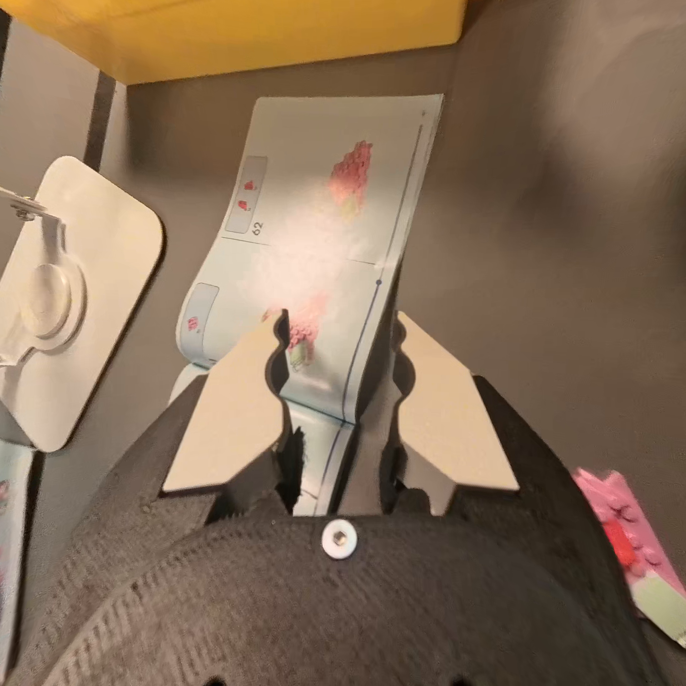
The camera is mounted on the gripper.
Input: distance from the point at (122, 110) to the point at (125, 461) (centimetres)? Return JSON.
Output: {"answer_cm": 31.1}
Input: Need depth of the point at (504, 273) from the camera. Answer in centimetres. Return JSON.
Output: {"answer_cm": 14.7}
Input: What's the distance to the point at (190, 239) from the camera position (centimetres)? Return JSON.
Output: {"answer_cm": 21.2}
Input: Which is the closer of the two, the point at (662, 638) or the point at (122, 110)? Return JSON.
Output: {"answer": "point at (662, 638)"}
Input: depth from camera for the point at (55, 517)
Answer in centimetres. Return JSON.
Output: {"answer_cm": 24.4}
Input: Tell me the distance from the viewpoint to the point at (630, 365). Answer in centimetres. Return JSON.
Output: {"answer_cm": 13.0}
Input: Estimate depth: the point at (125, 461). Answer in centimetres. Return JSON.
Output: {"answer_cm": 6.7}
